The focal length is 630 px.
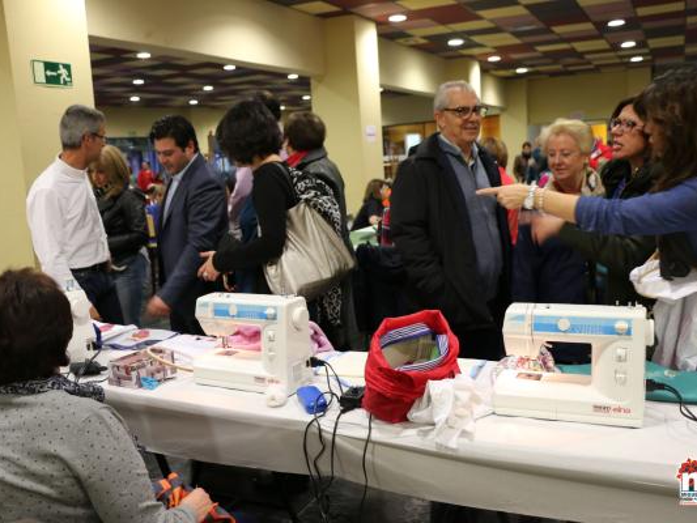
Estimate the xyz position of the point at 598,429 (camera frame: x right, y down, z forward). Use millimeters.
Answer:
(539, 363, 1355)

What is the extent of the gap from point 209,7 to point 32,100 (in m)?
2.09

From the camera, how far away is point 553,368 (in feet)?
5.07

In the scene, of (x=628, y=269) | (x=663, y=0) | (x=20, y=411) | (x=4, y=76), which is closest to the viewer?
(x=20, y=411)

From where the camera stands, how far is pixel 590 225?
1.62 m

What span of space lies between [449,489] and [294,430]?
0.39 m

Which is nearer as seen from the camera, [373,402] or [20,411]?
[20,411]

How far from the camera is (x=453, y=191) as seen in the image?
225 cm

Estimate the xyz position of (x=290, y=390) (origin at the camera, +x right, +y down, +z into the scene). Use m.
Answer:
(-0.15, 0.34, 1.65)

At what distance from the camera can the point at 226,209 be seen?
2560mm

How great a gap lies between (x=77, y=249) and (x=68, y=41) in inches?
55.6

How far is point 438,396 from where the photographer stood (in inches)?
54.6

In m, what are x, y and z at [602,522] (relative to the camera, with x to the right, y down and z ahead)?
(0.51, 0.52, 1.26)

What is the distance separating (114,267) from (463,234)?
1.79 m

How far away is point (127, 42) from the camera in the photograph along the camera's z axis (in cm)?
419

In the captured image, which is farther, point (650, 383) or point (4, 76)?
point (4, 76)

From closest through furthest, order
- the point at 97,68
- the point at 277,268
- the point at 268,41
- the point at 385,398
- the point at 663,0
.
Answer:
the point at 385,398, the point at 277,268, the point at 268,41, the point at 663,0, the point at 97,68

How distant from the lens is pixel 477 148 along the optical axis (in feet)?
8.30

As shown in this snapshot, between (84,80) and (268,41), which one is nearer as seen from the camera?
(84,80)

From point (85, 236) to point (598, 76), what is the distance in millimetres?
12635

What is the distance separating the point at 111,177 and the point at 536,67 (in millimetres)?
9743

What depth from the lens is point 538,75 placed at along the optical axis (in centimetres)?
1278

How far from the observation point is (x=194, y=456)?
172 cm
